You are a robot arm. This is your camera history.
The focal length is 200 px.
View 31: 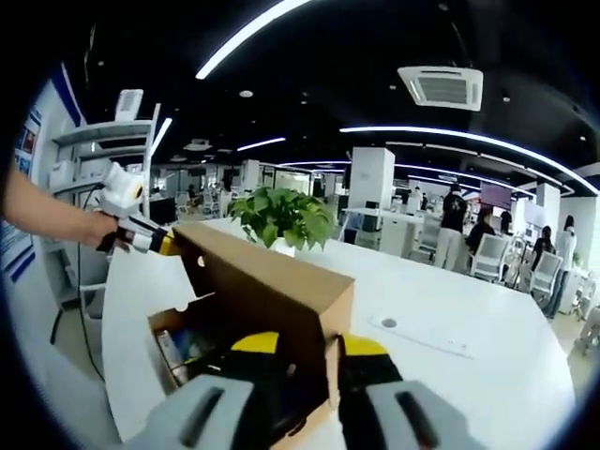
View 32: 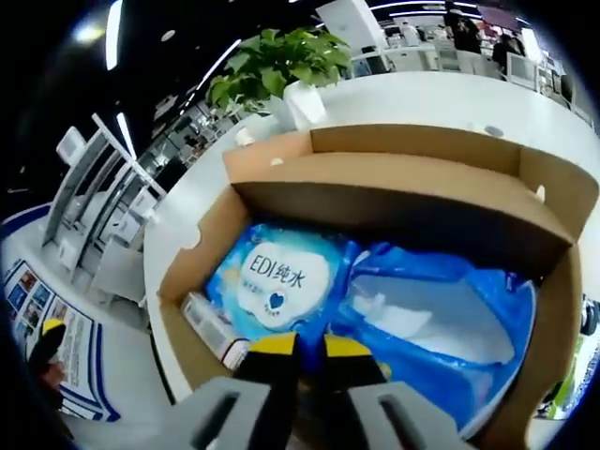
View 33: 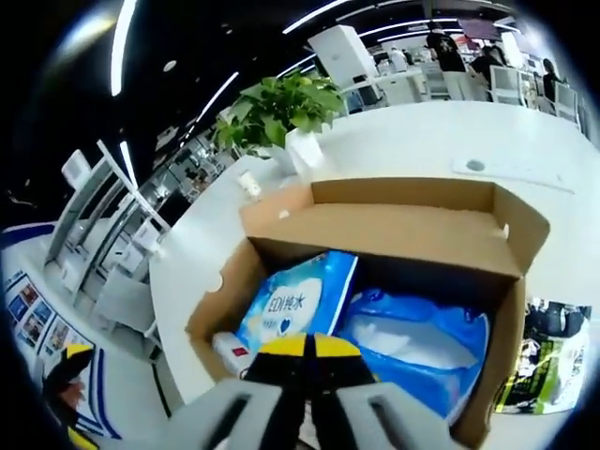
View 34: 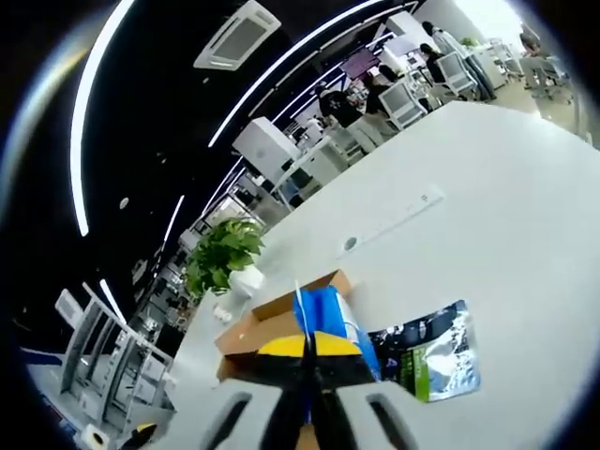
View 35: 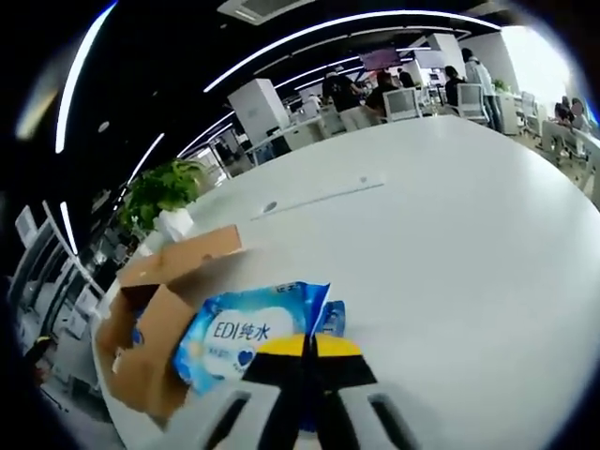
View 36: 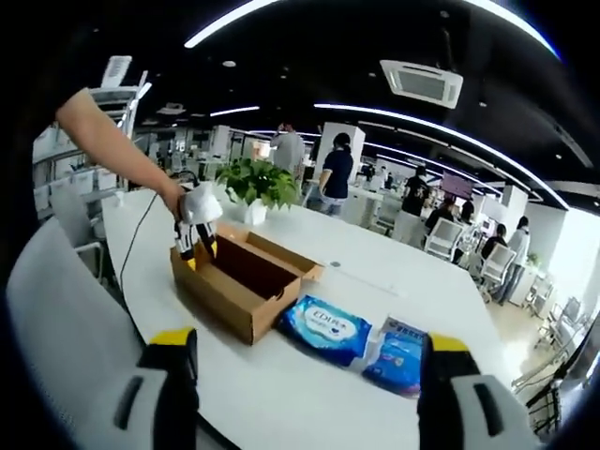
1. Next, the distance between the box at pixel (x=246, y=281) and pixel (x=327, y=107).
4.68 meters
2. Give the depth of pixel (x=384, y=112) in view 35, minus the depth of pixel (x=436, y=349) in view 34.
1.76 meters
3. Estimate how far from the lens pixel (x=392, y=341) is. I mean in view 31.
0.37 meters
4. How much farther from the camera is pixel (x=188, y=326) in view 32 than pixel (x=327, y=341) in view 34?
0.06 meters
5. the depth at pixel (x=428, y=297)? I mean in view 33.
0.12 meters
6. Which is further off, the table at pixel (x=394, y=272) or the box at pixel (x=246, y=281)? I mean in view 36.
the table
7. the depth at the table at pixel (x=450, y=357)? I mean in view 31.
0.29 meters
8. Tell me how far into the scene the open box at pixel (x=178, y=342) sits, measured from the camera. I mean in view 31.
0.26 meters
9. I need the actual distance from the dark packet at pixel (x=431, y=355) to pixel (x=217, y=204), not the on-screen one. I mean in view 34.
6.56 meters
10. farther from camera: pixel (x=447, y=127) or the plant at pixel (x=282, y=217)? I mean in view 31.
pixel (x=447, y=127)
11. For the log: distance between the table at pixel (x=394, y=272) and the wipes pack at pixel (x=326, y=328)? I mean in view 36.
0.47 meters
